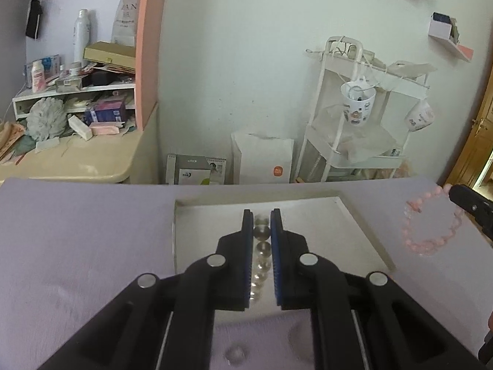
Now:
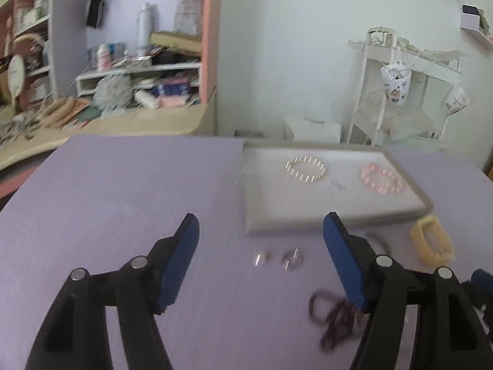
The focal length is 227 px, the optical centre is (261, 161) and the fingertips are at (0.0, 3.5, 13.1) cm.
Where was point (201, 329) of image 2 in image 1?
out of view
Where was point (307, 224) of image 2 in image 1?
[248, 317]
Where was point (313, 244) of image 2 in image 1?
[257, 335]
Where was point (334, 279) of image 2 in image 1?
out of view
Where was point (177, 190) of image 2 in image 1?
[107, 264]
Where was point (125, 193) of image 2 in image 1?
[56, 267]
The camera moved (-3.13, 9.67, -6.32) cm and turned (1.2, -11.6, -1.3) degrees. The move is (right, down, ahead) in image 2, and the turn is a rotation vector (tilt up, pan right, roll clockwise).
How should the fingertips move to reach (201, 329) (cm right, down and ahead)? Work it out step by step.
Same point in image 1: out of view, so can't triangulate
Depth by eye ≈ 15.7 cm
Right of the camera ≈ -5.4 cm
Down from the camera ≈ 15.1 cm
Offset = (right, down, depth) - fingertips = (-5.4, 15.1, 15.7) - (0.0, 3.5, 13.1) = (-5.4, 11.6, 2.6) cm
If I closed now, would that point be between the fingertips? no
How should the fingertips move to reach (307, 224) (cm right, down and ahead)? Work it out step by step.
Same point in image 1: (248, 317)
Lens distortion: too large to triangulate
Depth by eye ≈ 25.9 cm
Right of the camera ≈ 5.4 cm
Down from the camera ≈ 7.4 cm
Offset = (right, down, depth) - fingertips = (5.4, 7.4, 25.9) - (0.0, 3.5, 13.1) = (5.4, 3.9, 12.8) cm
If I closed now, would that point be between the fingertips? no
